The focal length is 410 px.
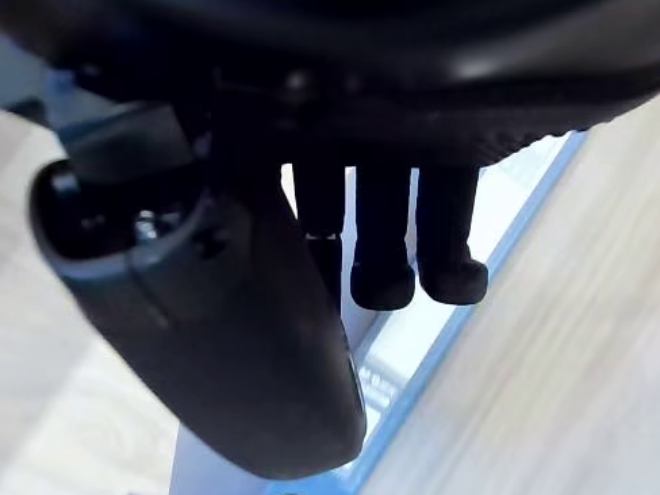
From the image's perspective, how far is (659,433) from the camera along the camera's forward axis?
0.14 meters

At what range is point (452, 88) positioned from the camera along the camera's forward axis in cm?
5.2

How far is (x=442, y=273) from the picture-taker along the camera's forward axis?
125 millimetres

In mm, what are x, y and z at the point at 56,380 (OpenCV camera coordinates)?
(-248, 121, 381)

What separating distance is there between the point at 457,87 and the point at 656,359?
15.8 centimetres

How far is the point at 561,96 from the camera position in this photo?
0.06 meters

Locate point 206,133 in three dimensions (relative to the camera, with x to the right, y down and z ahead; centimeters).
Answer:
(-1.6, -1.5, 5.4)

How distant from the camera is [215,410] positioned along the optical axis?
6.8 cm

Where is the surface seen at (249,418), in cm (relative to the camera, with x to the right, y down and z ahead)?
(-1.4, 2.9, 7.0)

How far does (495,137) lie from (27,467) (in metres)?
0.50

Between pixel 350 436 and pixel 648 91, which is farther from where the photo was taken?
pixel 350 436

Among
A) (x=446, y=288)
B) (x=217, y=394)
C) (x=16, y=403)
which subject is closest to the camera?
(x=217, y=394)

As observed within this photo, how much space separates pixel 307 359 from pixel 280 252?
0.02 m

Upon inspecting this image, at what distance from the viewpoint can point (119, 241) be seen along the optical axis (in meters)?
0.06

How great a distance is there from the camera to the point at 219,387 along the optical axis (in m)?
0.06

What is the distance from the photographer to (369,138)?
6.0 cm

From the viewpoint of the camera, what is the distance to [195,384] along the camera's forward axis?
0.06 metres

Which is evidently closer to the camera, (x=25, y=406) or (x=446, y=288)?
(x=446, y=288)

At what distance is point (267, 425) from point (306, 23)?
0.203 ft

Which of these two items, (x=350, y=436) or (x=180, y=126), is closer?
(x=180, y=126)

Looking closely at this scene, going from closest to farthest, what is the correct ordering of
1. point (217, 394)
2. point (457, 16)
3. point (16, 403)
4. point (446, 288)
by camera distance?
1. point (457, 16)
2. point (217, 394)
3. point (446, 288)
4. point (16, 403)

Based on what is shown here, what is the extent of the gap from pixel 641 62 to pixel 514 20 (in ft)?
0.07
